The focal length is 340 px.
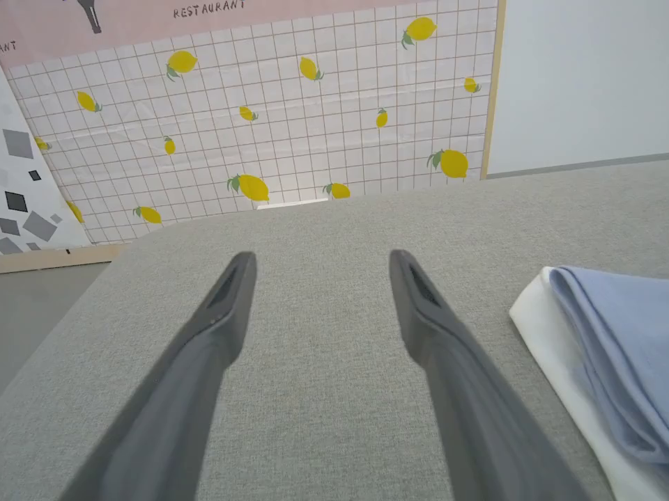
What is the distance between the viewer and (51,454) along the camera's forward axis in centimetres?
21.6

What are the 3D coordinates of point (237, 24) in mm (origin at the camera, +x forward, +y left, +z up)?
(753, 225, 531)

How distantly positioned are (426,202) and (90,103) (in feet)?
2.93

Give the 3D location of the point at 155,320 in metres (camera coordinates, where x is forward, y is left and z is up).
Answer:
(0.312, 0.169, -0.066)

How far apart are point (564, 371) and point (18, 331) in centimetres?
121.3

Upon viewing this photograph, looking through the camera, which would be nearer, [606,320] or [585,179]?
[606,320]

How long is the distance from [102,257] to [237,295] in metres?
1.22

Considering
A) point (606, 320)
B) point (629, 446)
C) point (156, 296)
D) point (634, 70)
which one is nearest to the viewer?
point (629, 446)

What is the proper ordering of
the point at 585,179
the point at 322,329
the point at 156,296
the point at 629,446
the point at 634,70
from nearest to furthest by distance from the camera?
the point at 629,446 < the point at 322,329 < the point at 156,296 < the point at 585,179 < the point at 634,70

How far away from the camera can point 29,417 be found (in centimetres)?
24.3

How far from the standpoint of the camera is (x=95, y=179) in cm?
92.3

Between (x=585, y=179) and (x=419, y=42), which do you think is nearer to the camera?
(x=585, y=179)

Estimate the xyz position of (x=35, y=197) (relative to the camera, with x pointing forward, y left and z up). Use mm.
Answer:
(933, 895, 157)

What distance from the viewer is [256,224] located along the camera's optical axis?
452 mm

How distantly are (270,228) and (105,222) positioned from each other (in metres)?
0.85

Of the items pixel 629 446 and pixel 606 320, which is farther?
pixel 606 320

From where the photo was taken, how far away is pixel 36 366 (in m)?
0.29

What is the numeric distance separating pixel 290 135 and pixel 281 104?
8.4cm

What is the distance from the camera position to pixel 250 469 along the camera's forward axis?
20.2cm

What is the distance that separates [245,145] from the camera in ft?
2.98

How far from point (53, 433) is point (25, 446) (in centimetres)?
2.1

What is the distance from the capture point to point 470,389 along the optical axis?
0.07 m

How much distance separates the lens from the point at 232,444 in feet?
0.70
